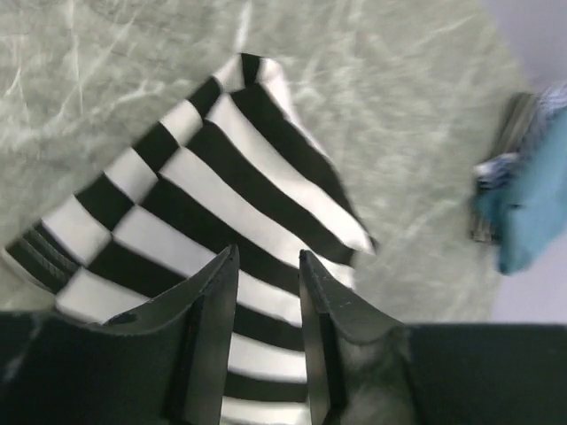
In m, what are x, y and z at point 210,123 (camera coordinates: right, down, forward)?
(-0.041, -0.052, 0.196)

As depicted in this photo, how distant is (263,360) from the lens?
22.9 cm

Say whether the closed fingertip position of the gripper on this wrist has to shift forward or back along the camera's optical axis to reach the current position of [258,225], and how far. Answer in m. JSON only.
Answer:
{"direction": "forward", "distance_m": 0.070}

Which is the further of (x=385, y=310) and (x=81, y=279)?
(x=385, y=310)

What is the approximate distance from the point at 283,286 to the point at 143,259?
0.096 metres

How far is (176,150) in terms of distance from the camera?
0.615ft

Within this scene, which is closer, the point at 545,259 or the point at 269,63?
the point at 269,63

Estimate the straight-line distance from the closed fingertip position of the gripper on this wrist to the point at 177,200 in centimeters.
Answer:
6.9

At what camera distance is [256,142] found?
8.34 inches

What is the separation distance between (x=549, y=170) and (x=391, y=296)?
24.9 cm

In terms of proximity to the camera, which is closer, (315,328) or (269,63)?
(315,328)

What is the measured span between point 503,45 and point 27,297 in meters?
0.560

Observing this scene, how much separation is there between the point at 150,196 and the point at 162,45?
0.271ft

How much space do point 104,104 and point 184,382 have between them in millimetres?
155

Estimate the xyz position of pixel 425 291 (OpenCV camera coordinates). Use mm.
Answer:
(186, 100, 449)

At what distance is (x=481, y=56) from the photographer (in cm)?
41.4

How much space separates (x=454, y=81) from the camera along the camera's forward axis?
1.268 ft

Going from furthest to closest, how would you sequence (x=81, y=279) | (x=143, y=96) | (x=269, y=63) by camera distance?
(x=269, y=63), (x=143, y=96), (x=81, y=279)

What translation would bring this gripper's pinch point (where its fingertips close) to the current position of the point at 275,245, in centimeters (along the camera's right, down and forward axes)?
(0.2, 0.3, 7.8)

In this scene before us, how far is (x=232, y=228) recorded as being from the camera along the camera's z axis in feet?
0.686

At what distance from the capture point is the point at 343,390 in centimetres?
5.8

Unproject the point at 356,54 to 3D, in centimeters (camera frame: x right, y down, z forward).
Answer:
(6.1, -13.1, 28.1)

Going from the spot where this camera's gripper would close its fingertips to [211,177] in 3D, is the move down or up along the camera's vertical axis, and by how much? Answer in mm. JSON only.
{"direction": "up", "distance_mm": 39}

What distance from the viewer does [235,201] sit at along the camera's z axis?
20.9 centimetres

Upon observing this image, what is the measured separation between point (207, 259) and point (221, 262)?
3.22 inches

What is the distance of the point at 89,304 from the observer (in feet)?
0.545

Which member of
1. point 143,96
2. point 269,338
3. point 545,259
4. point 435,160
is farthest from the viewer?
point 545,259
